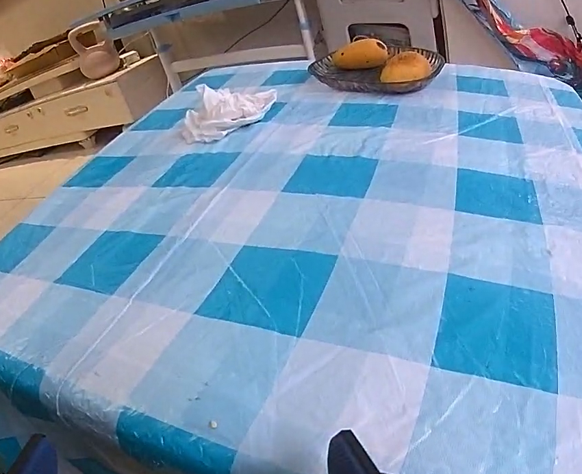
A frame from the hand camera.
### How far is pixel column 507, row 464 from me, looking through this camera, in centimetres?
Around 11.2 centimetres.

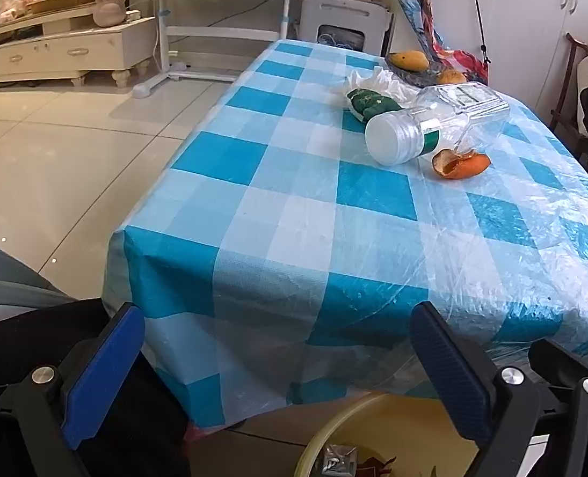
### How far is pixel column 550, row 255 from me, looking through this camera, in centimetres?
Around 19.5 centimetres.

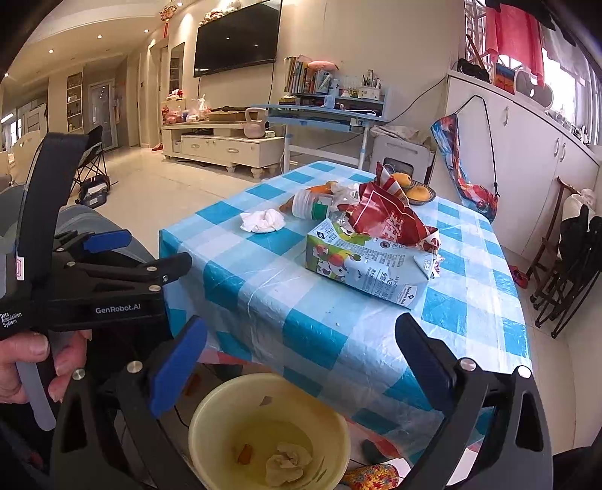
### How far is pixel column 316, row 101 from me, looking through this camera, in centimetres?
Around 141.4 centimetres.

